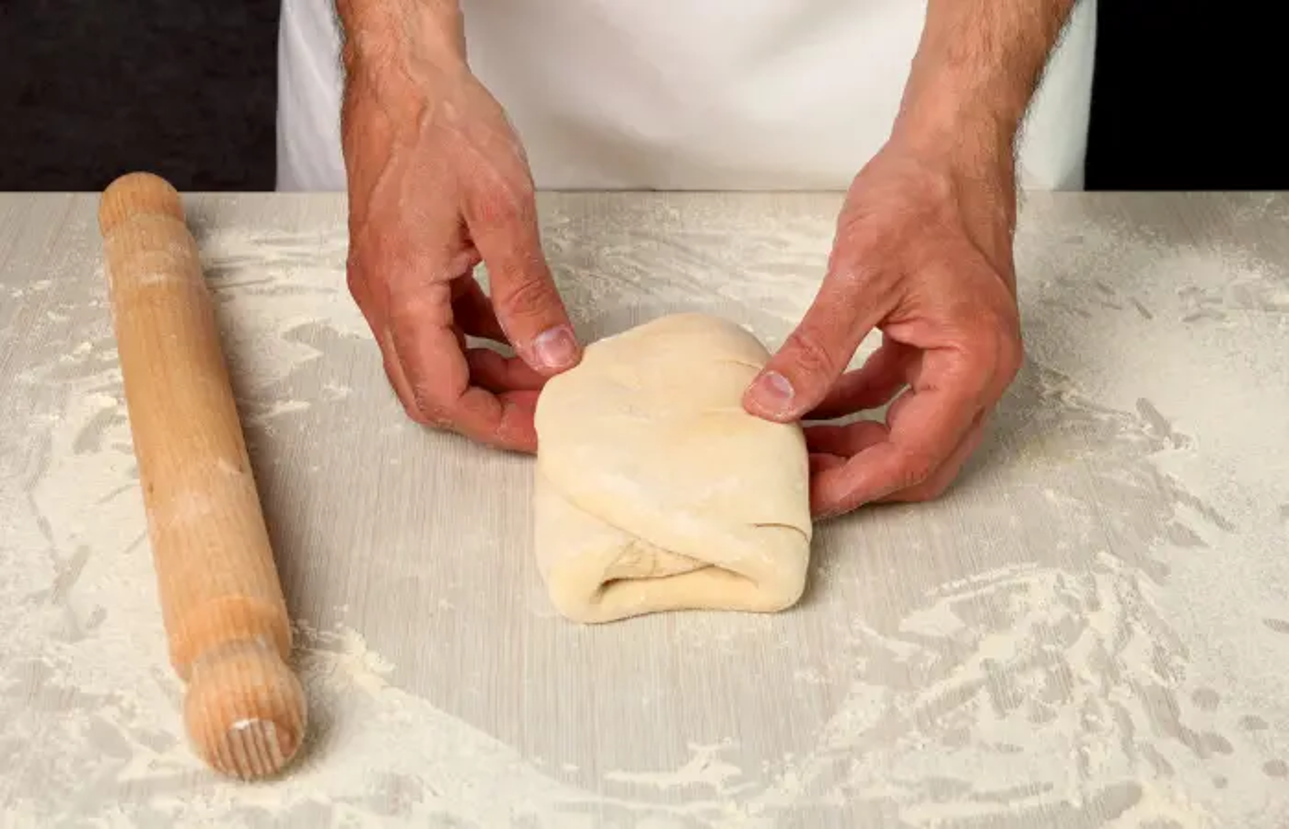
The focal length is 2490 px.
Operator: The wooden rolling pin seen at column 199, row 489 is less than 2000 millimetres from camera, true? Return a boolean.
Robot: true
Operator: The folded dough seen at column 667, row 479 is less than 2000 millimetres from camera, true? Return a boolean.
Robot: true
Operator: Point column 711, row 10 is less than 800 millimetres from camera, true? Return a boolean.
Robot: false
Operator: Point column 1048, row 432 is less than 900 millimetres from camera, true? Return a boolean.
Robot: false
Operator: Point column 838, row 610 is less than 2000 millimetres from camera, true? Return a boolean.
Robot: true
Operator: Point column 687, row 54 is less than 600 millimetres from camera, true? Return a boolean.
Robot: false
